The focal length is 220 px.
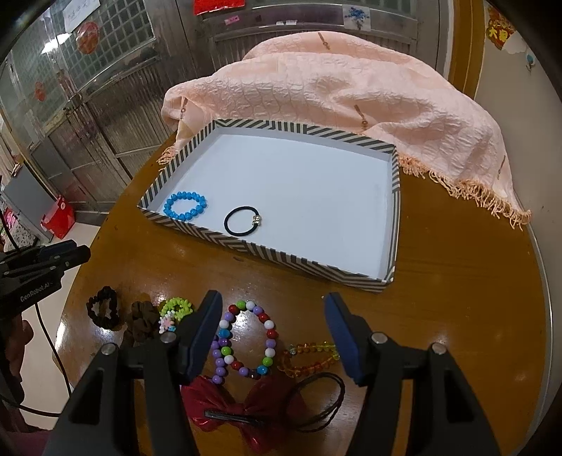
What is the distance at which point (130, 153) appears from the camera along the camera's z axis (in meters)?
0.950

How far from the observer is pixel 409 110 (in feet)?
0.840

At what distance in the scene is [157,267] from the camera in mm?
250

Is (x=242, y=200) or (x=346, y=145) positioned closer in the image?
(x=242, y=200)

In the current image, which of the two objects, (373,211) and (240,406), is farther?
(373,211)

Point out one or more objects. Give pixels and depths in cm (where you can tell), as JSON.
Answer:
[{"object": "red bow clip", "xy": [246, 403], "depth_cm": 14.9}, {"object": "striped tray", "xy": [281, 260], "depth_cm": 21.4}, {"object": "brown scrunchie", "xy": [144, 319], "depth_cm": 19.1}, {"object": "black hair tie", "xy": [243, 221]}, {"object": "peach fringed scarf", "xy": [334, 88], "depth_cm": 31.7}, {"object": "multicoloured bead bracelet", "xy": [246, 340]}]

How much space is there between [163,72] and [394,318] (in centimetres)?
96.0

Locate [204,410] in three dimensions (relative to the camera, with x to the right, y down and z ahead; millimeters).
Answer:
(-59, 151, 138)

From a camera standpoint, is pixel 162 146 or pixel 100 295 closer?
pixel 100 295

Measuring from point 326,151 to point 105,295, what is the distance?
0.403 metres

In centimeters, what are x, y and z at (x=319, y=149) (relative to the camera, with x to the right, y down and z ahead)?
(7.7, -14.7, 32.3)

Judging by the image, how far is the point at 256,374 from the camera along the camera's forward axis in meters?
0.169

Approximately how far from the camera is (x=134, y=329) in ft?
0.605

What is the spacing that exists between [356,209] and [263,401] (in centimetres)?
23.8

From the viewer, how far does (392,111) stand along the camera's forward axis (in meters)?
0.280

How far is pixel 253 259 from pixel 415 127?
331 millimetres

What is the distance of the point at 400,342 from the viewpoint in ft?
0.554

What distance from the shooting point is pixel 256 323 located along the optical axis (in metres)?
0.201
